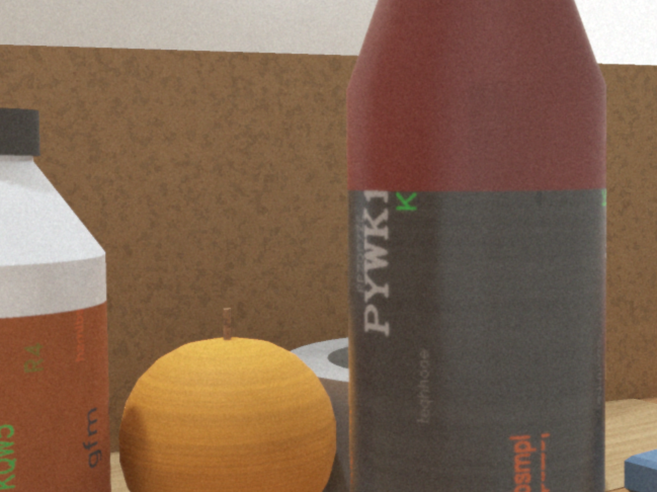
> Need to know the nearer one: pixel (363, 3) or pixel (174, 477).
pixel (174, 477)
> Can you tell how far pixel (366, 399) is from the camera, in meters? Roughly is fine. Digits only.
0.23
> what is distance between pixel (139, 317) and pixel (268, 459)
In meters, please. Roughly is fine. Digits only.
0.15
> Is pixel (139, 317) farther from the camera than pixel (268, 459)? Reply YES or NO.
YES
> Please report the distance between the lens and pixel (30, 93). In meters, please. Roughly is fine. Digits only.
0.43
